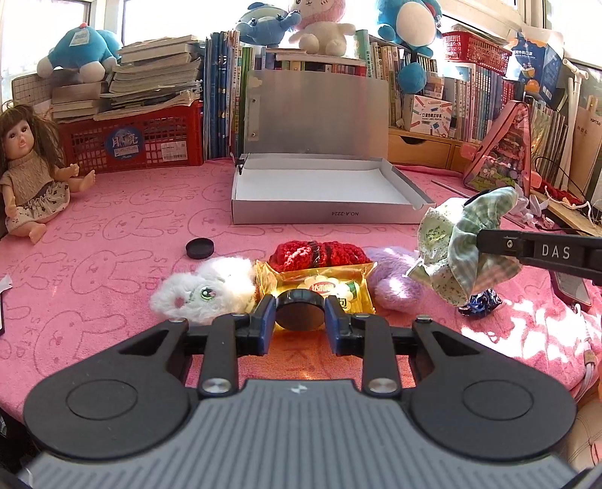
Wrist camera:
depth to the round black lid at x=300, y=312:
15 cm
line length the round black lid at x=300, y=312 to the pink cloth at x=113, y=271:
24 cm
lens-to-pink cloth at x=113, y=271 distance:
26 cm
estimated depth of the point at x=192, y=235:
33 cm
the point at x=122, y=31-the point at x=87, y=340 closer to camera:
the point at x=87, y=340
the point at x=87, y=340 to the point at x=122, y=31 dist:
88 cm
